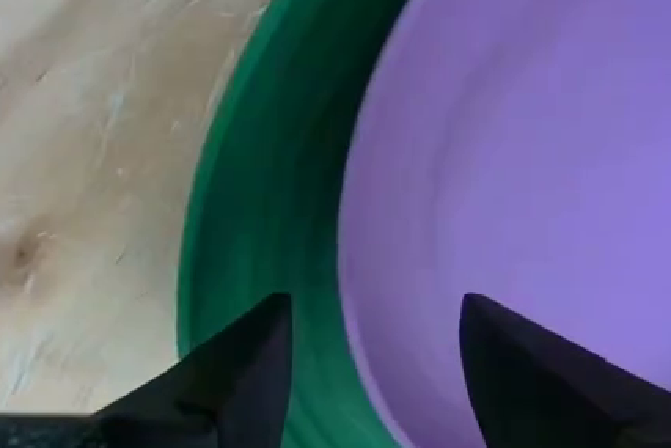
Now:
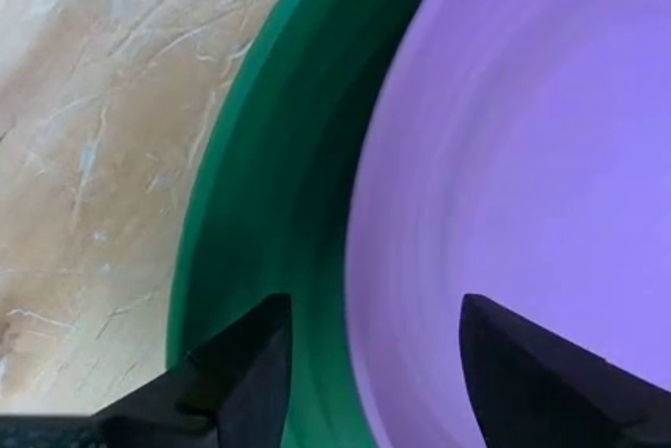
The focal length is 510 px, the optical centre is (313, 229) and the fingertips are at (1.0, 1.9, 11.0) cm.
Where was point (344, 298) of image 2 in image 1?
[337, 264]
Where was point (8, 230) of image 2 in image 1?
[42, 161]
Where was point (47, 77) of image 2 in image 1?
[85, 23]
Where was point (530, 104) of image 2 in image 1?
[524, 78]
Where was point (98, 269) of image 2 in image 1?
[119, 201]
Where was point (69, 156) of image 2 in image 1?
[100, 97]
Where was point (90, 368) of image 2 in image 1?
[108, 291]
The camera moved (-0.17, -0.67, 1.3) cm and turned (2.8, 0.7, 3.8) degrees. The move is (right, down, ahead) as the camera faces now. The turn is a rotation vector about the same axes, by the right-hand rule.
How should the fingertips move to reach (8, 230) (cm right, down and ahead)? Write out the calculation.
In image 1: (42, 161)
Lens distortion: small
Corrected for the turn = (42, 161) rotated by (-2.8, -0.7, -3.8) degrees = (32, 204)
Parallax in y = 204 − 230 = -26 px
Pixels from centre = 204 − 229 = -25 px
Depth = (focal length × move down − pixels from centre × move ahead) ÷ parallax = (510 × (-0.67) − (-25) × 1.3) ÷ (-26) = (-341.7 − (-32.5)) ÷ (-26) = -309.2 ÷ (-26) = 11.9 cm
Right of the camera = (x − centre x) × depth ÷ focal length = (8 − 313) × 11.9 ÷ 510 = -7.1 cm
Down from the camera = (y − centre y) × depth ÷ focal length = (230 − 229) × 11.9 ÷ 510 = 0.0 cm
Offset = (right, down, depth) − fingertips = (-7.1, 0.0, 11.9) − (1.0, 1.9, 11.0) = (-8.1, -1.9, 0.9) cm
Between the fingers? no
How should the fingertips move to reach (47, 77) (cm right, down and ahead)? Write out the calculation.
In image 1: (85, 23)
Lens distortion: small
Corrected for the turn = (85, 23) rotated by (-2.8, -0.7, -3.8) degrees = (69, 66)
Parallax in x = 69 − 47 = 22 px
Pixels from centre = 69 − 313 = -244 px
Depth = (focal length × move right − pixels from centre × move ahead) ÷ parallax = (510 × (-0.17) − (-244) × 1.3) ÷ 22 = (-86.7 − (-317.2)) ÷ 22 = 230.5 ÷ 22 = 10.5 cm
Right of the camera = (x − centre x) × depth ÷ focal length = (47 − 313) × 10.5 ÷ 510 = -5.5 cm
Down from the camera = (y − centre y) × depth ÷ focal length = (77 − 229) × 10.5 ÷ 510 = -3.1 cm
Offset = (right, down, depth) − fingertips = (-5.5, -3.1, 10.5) − (1.0, 1.9, 11.0) = (-6.5, -5.0, -0.5) cm
Between the fingers? no
